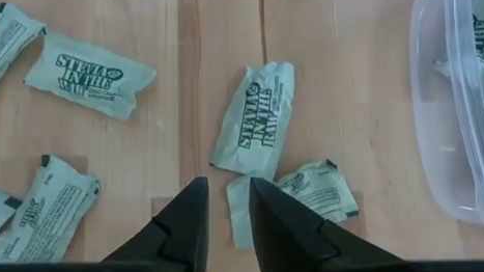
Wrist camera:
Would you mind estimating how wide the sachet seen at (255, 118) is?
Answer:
3.0 cm
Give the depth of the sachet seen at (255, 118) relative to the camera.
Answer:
16.0 cm
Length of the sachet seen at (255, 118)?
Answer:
5.8 cm
